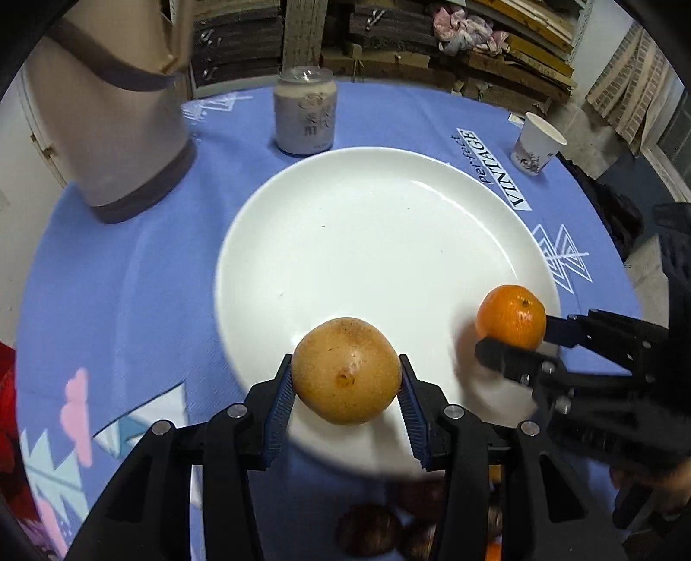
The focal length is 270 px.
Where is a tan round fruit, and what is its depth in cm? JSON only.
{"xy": [346, 369], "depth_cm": 9.3}
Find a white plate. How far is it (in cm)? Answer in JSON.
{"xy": [394, 240], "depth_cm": 20.8}
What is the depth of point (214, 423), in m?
0.065
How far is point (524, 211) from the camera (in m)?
0.260
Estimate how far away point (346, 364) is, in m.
0.094
